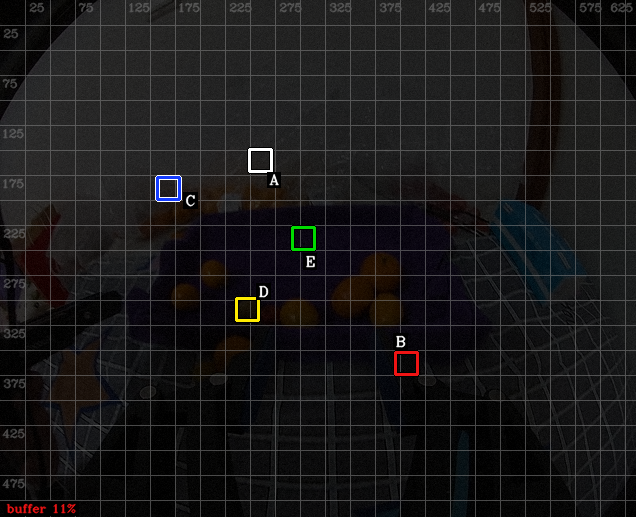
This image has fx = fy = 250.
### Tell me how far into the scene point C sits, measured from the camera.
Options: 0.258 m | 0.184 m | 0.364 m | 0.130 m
0.364 m

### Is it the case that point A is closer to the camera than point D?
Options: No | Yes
No

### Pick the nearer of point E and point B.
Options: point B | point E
point B

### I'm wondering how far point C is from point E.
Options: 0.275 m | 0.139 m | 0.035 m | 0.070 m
0.275 m

